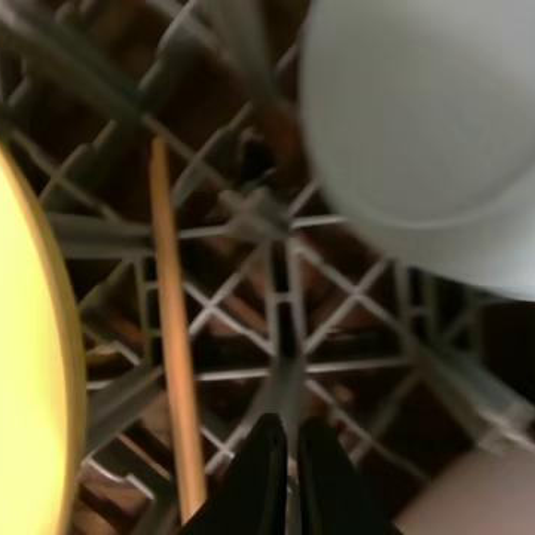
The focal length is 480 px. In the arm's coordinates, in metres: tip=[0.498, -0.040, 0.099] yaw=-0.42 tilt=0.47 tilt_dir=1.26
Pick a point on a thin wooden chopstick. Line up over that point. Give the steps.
Thin wooden chopstick: pixel (170, 342)
Going straight down, the gripper lands at: (301, 359)
Offset right in the image ~ -0.050 m
Offset up in the image ~ 0.006 m
Image right, in the arm's axes = (cos(yaw), sin(yaw)) = (cos(-0.42), sin(-0.42)) = (0.913, -0.408)
Image up, in the arm's axes = (-sin(yaw), cos(yaw)) = (0.408, 0.913)
Move = offset right * image right + offset up * image up = -0.050 * (0.913, -0.408) + 0.006 * (0.408, 0.913) = (-0.043, 0.026) m
Goal = tip + move = (0.498, -0.040) + (-0.043, 0.026) = (0.455, -0.014) m
Distance to move = sqrt((-0.043)**2 + 0.026**2) = 0.050 m
Lined up to begin with (within 0.02 m)? 0.050 >= 0.02, so no
